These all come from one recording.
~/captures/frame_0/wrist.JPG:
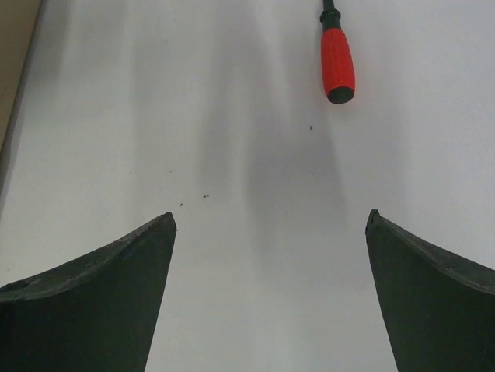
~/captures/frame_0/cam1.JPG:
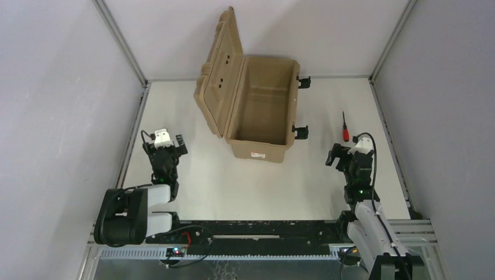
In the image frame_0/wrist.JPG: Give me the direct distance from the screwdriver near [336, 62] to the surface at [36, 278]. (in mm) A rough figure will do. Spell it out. two hundred sixteen millimetres
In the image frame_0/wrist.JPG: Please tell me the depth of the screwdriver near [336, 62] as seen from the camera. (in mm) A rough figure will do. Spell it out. two hundred thirty-three millimetres
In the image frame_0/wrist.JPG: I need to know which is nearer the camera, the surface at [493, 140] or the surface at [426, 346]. the surface at [426, 346]
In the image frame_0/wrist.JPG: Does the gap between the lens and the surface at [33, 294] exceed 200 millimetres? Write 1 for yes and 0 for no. 0
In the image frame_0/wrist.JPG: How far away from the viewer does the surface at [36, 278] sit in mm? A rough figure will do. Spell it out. eighty-eight millimetres
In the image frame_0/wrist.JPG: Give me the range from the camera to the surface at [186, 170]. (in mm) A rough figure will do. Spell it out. two hundred fifty-two millimetres
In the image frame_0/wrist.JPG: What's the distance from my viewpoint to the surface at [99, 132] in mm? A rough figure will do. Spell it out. two hundred seventy-eight millimetres
